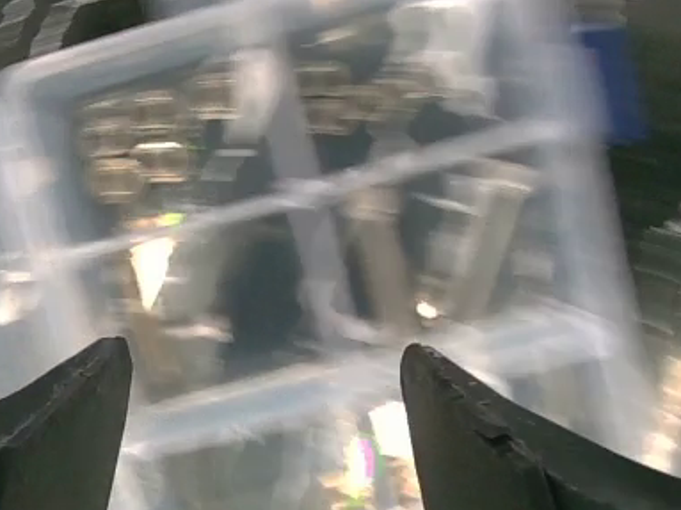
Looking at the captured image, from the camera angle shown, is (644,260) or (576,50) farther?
(644,260)

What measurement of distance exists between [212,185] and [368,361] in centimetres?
6.9

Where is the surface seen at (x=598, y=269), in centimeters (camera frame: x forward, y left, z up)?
(20.7, -7.4, -0.4)

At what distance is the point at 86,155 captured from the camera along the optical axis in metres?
0.196

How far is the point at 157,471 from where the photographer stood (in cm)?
20.5

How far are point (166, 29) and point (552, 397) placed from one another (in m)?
0.148

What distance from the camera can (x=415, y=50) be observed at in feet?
0.652

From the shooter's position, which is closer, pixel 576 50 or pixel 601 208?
pixel 576 50

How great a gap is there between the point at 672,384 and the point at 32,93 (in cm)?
20.5

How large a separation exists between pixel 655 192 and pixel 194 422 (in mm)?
149

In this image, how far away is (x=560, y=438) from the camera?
97 mm

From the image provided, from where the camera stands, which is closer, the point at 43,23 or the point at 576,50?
the point at 576,50

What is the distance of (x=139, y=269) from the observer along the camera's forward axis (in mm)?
200

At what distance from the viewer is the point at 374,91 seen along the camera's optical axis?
0.199 meters

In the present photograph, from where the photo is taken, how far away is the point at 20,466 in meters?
0.082

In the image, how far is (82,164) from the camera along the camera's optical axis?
0.646 feet

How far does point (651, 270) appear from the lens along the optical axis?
0.680ft

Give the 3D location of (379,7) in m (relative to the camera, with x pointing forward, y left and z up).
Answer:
(0.197, -0.010, 0.069)

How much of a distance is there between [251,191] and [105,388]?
88 millimetres

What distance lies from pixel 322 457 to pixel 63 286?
93 mm

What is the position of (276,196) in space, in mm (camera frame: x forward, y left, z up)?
(200, 19, 17)
